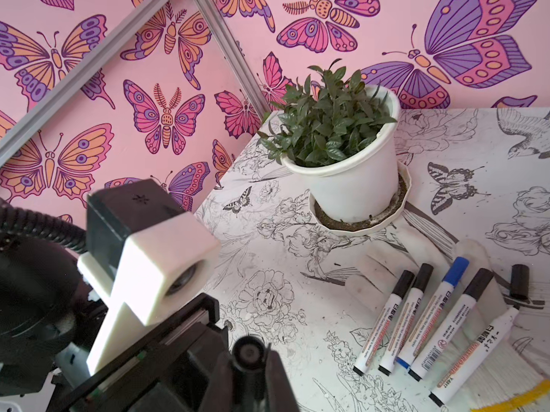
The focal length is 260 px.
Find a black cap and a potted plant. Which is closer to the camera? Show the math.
Black cap: pixel (474, 290), depth ≈ 27.8 cm
Potted plant: pixel (332, 143), depth ≈ 33.4 cm
Comparison: 27.8 < 33.4
Closer to the camera: black cap
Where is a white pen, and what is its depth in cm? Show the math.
Location: (375, 337)
Edges: (357, 373), (410, 271)
Apparent size = √((410 − 357)² + (373 − 271)²) = 115 px
Real size ≈ 13.6 cm
Distance from the camera = focal length × real size ÷ apparent size = 260 × 13.6 ÷ 115 = 30.7 cm
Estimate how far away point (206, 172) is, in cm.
80.0
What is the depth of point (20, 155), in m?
0.537
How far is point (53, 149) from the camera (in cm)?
56.7
